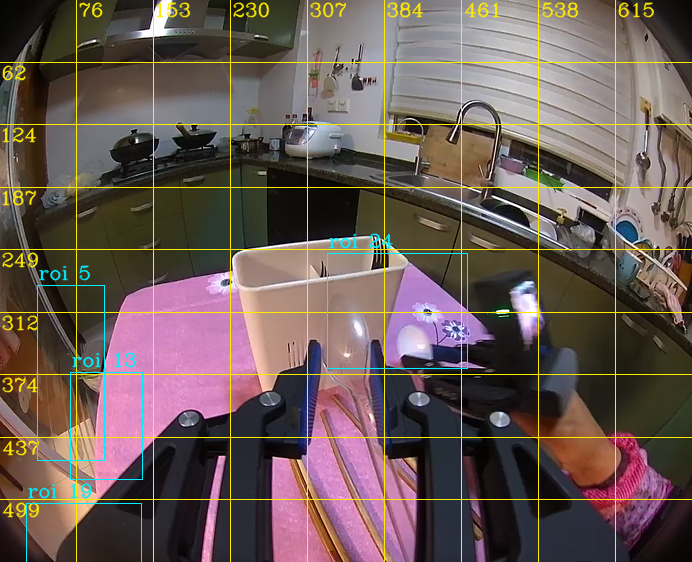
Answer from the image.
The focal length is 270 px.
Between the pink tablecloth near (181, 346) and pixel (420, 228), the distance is 31.3 inches.
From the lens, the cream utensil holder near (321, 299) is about 8.1 inches away.
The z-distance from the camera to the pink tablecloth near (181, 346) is 12.3 inches.
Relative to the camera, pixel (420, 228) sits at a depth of 34.4 inches.
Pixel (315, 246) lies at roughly 9.8 inches from the camera.
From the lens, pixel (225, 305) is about 15.6 inches away.
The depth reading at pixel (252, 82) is 64.5 inches.
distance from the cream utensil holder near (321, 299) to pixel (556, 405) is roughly 7.8 inches
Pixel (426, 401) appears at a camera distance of 3.0 inches.
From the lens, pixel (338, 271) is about 10.5 inches away.
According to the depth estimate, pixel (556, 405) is 4.9 inches from the camera.
